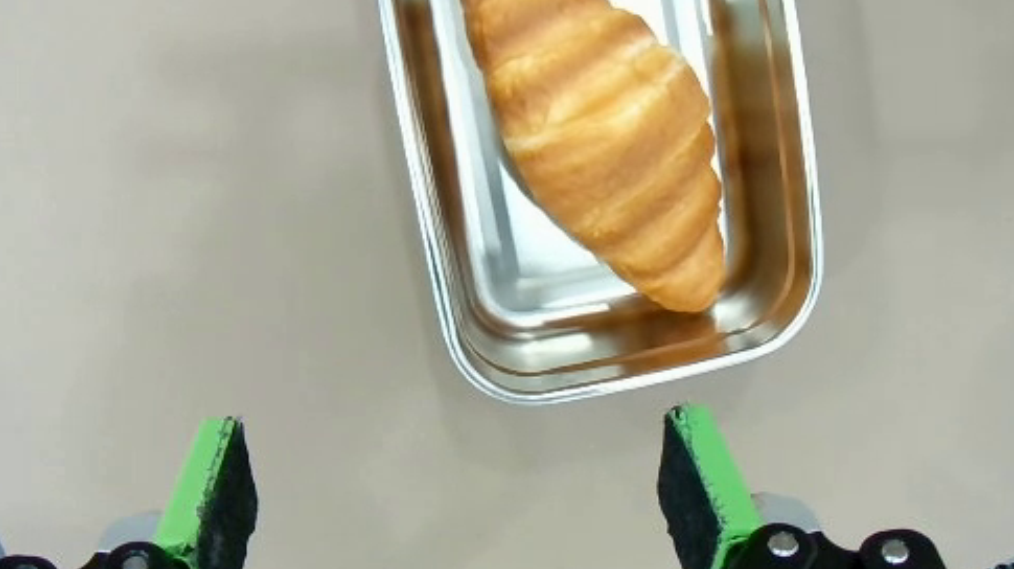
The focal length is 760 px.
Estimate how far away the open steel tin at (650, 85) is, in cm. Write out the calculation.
Actual span ≈ 14.0 cm
Endpoints: (399, 127), (802, 60)
Apparent span = √((802 - 399)² + (127 - 60)²) = 409 px
Depth = focal length · actual span / apparent span = 760 · 14.0 / 409 = 26.0 cm
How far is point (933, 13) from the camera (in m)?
0.282
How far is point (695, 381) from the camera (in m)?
0.308
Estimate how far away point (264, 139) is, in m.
0.280
